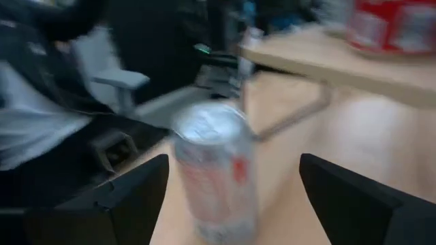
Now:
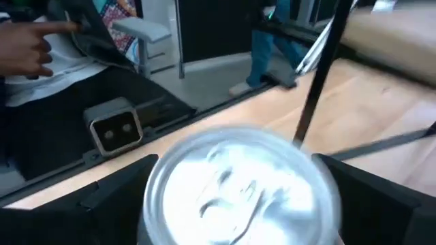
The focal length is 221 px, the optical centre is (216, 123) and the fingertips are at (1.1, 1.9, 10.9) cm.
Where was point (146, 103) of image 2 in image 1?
[134, 132]
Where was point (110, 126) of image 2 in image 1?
[113, 151]
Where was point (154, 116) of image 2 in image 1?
[141, 139]
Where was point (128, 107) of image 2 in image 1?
[125, 135]
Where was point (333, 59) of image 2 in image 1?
[253, 73]
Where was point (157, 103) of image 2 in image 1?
[142, 129]
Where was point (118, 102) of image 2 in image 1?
[115, 133]
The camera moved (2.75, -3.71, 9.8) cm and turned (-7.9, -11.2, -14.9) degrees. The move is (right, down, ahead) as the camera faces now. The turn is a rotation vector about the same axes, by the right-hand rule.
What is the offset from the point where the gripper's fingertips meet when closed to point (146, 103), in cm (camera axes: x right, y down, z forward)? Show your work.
In image 1: (134, 132)
Lens distortion: small
Without the rotation = (134, 132) rotated by (7.9, 11.2, 14.9) degrees = (184, 87)
Disparity in x = 184 - 146 = 38 px
Pixels from centre = 184 - 216 = -32 px
Depth = (focal length · move right - pixels from centre · move ahead) / disparity = (221 · 2.75 - (-32) · 9.8) / 38 = (607.75 - (-313.6)) / 38 = 921.35 / 38 = 24.2 cm
Right of the camera = (x - centre x) · depth / focal length = (146 - 216) · 24.2 / 221 = -7.7 cm
Down from the camera = (y - centre y) · depth / focal length = (103 - 123) · 24.2 / 221 = -2.2 cm
From the fingertips = (right, down, depth) - fingertips = (-7.7, -2.2, 24.2) - (1.1, 1.9, 10.9) = (-8.8, -4.1, 13.3) cm
Between the fingers? no
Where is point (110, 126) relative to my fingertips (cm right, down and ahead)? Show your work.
In image 1: (113, 151)
Lens distortion: small
Without the rotation = (113, 151) rotated by (7.9, 11.2, 14.9) degrees = (162, 100)
Disparity in x = 162 - 110 = 52 px
Pixels from centre = 162 - 216 = -54 px
Depth = (focal length · move right - pixels from centre · move ahead) / disparity = (221 · 2.75 - (-54) · 9.8) / 52 = (607.75 - (-529.2)) / 52 = 1136.95 / 52 = 21.9 cm
Right of the camera ≈ -10.7 cm
Down from the camera ≈ 0.3 cm
From the fingertips = (right, down, depth) - fingertips = (-10.7, 0.3, 21.9) - (1.1, 1.9, 10.9) = (-11.8, -1.6, 11.0) cm
Between the fingers? no
